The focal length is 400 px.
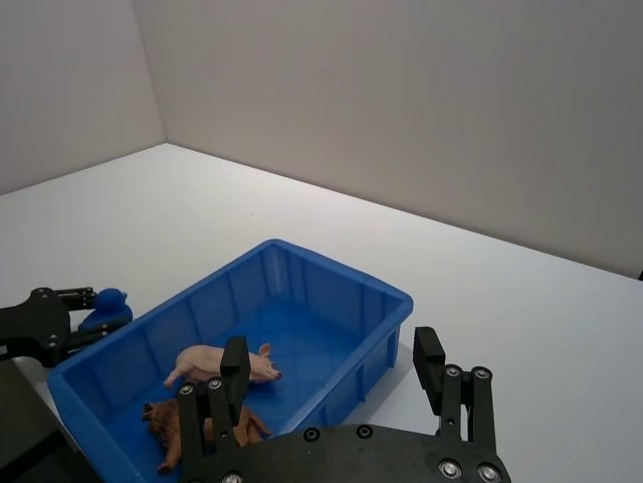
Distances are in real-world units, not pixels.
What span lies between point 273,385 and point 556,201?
15.53 inches

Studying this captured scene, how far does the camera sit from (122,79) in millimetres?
823

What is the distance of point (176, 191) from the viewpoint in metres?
0.710

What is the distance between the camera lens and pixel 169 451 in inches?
11.63

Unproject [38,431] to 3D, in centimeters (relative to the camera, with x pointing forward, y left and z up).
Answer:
(88.1, 63.1, -42.5)

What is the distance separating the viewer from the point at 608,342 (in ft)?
1.235

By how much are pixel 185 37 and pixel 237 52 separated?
0.147 metres

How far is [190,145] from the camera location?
2.988 feet

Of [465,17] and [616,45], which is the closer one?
[616,45]

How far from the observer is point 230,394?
14.7cm

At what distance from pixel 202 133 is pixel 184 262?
0.432 meters

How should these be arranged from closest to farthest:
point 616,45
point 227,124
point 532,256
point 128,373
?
point 128,373, point 616,45, point 532,256, point 227,124

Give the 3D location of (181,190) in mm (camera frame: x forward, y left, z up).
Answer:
(713, 250, 93)

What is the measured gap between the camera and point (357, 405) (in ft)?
1.095

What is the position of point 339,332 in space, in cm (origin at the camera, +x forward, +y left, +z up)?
(40.2, -2.0, -9.2)

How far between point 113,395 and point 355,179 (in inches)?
18.32

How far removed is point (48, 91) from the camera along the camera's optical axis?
2.411 ft

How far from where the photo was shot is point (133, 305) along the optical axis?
456mm

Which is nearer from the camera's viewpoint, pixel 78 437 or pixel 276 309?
pixel 78 437

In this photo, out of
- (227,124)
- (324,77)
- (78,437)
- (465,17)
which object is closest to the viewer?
(78,437)

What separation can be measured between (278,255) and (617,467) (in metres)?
0.330

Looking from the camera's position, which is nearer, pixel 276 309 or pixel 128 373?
pixel 128 373

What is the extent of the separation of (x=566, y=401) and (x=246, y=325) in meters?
0.299
